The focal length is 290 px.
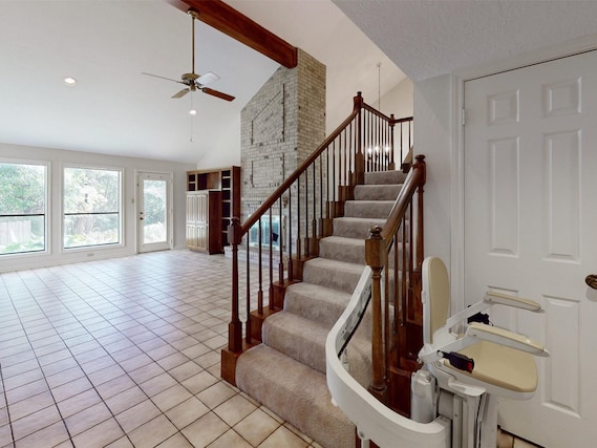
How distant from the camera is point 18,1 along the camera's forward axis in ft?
11.9

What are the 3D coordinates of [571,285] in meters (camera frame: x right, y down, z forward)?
(1.46, 0.33, 1.51)

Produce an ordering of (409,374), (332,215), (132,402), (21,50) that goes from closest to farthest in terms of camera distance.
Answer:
(409,374) → (132,402) → (332,215) → (21,50)

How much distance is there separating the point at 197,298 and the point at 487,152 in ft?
12.3

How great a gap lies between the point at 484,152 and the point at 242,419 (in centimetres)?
224

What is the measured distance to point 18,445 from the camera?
1.65m

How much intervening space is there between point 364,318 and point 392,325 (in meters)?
0.22

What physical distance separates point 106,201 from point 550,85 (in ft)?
27.4

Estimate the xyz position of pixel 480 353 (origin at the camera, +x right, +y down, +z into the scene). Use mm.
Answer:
(792, 563, 1243)

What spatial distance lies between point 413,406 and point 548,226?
123 cm

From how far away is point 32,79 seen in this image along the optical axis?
4603 millimetres

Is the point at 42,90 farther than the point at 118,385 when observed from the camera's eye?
Yes

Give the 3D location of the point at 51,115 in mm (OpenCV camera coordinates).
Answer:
(-4515, -1982, 5388)

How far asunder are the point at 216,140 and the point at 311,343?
6.88 metres

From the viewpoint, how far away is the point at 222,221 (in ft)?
25.3

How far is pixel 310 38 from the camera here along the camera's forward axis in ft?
17.5

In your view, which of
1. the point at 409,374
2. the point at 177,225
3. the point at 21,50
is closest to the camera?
the point at 409,374

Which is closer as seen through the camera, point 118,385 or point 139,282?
point 118,385

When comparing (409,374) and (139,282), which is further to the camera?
(139,282)

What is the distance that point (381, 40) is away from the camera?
5.21 ft

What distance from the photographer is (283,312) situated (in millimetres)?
2415

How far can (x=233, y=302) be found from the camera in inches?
85.8

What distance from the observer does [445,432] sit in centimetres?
97
